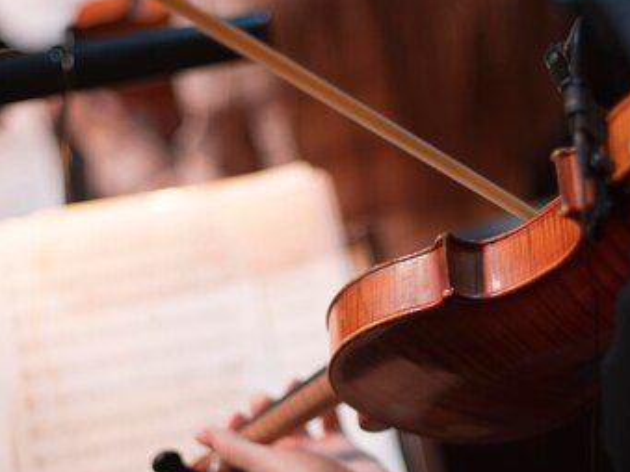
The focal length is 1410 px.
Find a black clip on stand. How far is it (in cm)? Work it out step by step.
Pixel: (582, 125)
Opposite edges: (575, 21), (593, 235)
Size in the image = √((593 − 575)² + (235 − 21)²) = 215 px
Physical size ≈ 10.0 cm
Depth = focal length × physical size / size in the image = 1410 × 10.0 / 215 = 65.6 cm
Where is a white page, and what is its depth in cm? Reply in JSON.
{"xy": [160, 344], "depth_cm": 100.7}
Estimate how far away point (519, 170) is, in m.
1.384
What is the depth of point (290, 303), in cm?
101.8
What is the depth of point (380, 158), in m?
1.383
